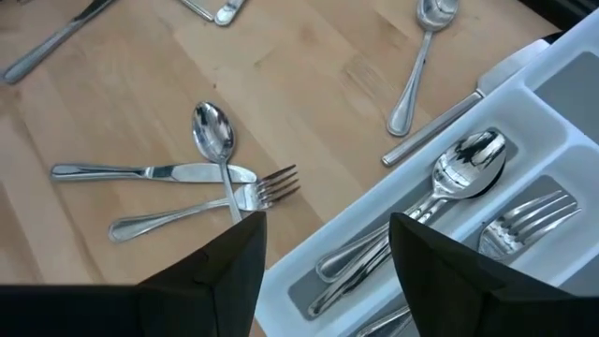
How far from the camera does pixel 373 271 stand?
0.245 m

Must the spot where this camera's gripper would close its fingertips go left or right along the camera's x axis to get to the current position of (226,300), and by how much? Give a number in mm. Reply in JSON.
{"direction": "left", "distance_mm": 26}

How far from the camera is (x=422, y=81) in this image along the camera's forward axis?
0.967 feet

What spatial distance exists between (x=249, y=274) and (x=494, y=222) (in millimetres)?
224

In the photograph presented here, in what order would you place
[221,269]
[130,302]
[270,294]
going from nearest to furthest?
1. [130,302]
2. [221,269]
3. [270,294]

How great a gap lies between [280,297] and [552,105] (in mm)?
286

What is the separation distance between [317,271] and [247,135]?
14.3cm

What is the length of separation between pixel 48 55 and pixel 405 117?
415 mm

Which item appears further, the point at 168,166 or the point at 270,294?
the point at 168,166

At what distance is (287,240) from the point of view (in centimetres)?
26.5

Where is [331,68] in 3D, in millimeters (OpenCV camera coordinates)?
(31, -104, 310)

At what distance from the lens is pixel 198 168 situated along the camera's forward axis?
0.291 metres

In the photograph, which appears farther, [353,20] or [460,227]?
[353,20]

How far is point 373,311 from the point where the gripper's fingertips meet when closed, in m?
0.149

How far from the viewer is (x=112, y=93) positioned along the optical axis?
0.331 metres

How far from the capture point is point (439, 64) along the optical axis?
0.298 meters

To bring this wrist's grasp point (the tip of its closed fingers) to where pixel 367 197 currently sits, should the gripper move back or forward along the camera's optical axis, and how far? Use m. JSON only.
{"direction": "forward", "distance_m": 0.115}

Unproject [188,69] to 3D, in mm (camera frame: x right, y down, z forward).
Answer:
(-122, -110, 329)

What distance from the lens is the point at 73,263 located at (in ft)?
0.918

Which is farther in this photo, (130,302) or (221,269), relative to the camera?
(221,269)

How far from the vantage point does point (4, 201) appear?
307 mm

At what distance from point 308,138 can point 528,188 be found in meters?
0.188

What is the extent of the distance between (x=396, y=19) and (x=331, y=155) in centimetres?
16.7

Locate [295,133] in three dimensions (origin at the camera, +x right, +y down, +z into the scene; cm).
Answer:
(-0.6, -3.6, 29.4)

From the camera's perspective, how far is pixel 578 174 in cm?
22.6

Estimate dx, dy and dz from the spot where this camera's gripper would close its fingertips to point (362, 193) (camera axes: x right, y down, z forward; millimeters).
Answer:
(44, 2, 161)

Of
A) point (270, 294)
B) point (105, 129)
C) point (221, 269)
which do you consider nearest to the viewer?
point (221, 269)
